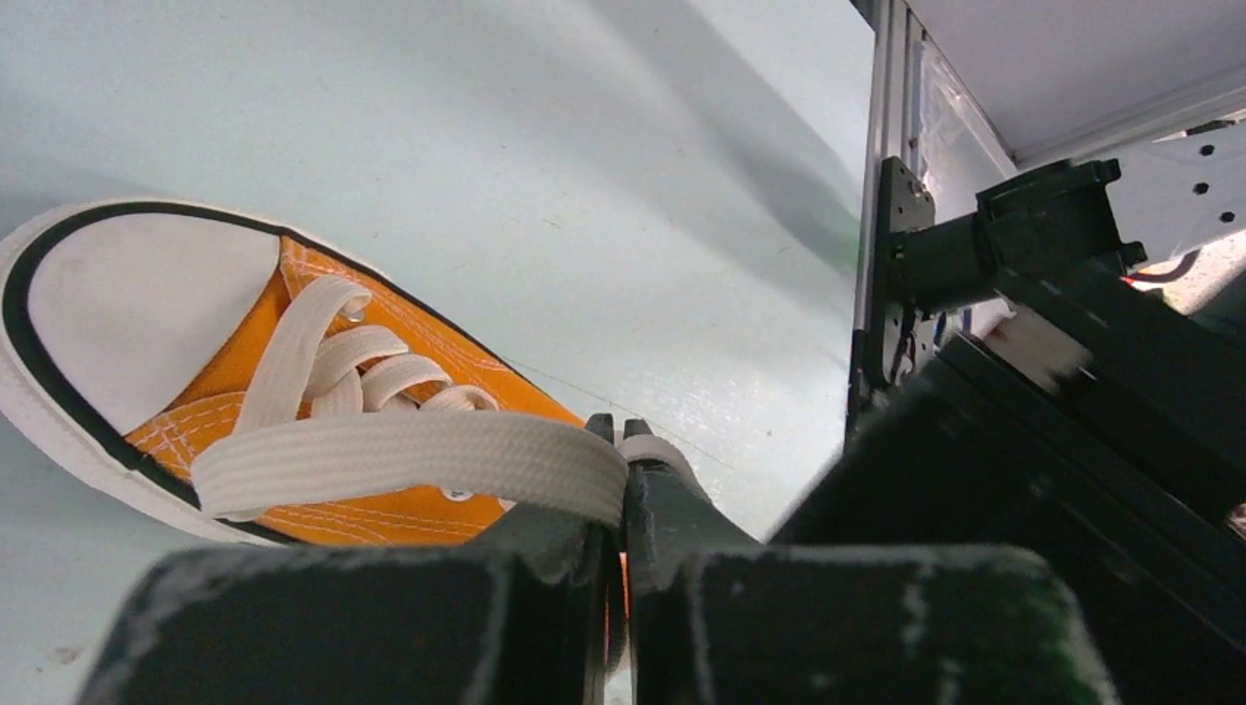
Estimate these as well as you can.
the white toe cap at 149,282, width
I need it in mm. 49 mm
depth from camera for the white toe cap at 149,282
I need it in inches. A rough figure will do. 6 in
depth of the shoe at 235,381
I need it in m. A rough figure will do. 0.15 m
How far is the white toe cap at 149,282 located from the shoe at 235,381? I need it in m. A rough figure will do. 0.03 m
